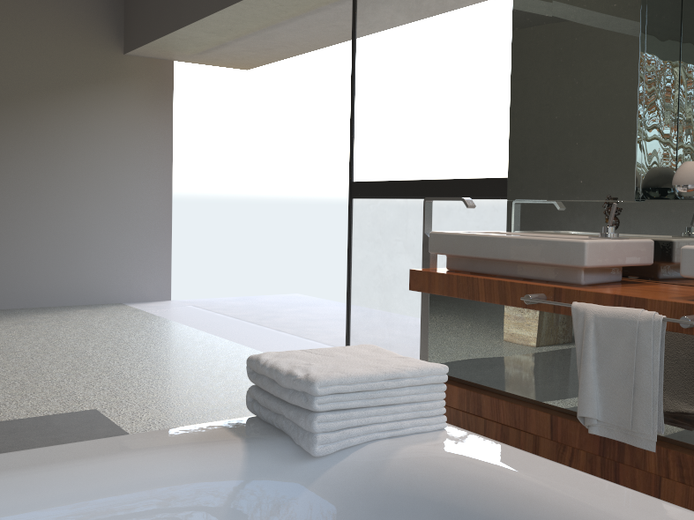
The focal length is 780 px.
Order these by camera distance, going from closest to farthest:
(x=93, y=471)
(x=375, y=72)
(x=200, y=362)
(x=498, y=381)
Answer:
1. (x=93, y=471)
2. (x=498, y=381)
3. (x=200, y=362)
4. (x=375, y=72)

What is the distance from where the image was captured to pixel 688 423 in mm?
2132

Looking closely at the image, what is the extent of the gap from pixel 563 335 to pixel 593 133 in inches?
32.2

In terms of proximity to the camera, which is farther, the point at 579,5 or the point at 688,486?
the point at 579,5

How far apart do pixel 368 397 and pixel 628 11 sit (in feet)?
6.30

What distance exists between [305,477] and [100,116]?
6.32 meters

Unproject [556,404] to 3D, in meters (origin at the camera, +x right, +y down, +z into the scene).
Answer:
(0.67, 0.46, 2.51)

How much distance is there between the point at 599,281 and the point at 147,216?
18.4ft

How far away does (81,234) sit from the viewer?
7090mm

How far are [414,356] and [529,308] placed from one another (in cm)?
663

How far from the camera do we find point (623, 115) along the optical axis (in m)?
2.73

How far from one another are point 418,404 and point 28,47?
20.7 ft

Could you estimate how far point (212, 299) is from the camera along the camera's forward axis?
7.78m

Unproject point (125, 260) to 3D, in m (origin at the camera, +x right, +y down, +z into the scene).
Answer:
(-2.08, 0.00, 7.34)

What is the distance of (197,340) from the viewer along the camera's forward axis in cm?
541

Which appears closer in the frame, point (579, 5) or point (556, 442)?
point (556, 442)

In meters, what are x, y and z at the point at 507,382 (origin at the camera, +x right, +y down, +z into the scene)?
(0.55, 0.42, 2.68)

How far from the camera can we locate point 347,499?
140 cm

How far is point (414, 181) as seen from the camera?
3849 mm

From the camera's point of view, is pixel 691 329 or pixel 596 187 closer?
pixel 691 329

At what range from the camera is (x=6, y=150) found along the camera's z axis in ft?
21.9

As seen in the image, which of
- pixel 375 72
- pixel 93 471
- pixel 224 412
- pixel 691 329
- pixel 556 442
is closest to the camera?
pixel 93 471

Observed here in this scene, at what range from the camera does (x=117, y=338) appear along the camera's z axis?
5419 millimetres
